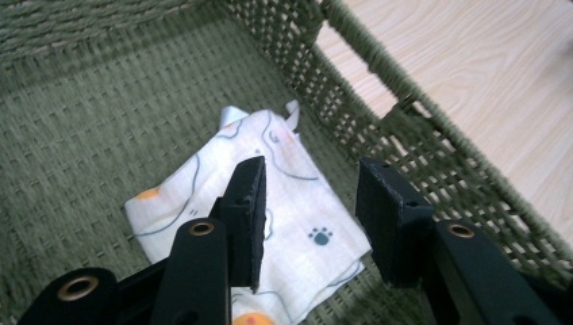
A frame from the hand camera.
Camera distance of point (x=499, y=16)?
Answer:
Maybe 16.6 inches.
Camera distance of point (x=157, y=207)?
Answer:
Maybe 8.4 inches.
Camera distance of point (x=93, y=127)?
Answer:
Maybe 9.8 inches.
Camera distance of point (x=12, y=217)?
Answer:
Maybe 8.4 inches.
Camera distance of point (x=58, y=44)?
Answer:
Maybe 10.5 inches.
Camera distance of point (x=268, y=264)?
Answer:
Maybe 8.5 inches.
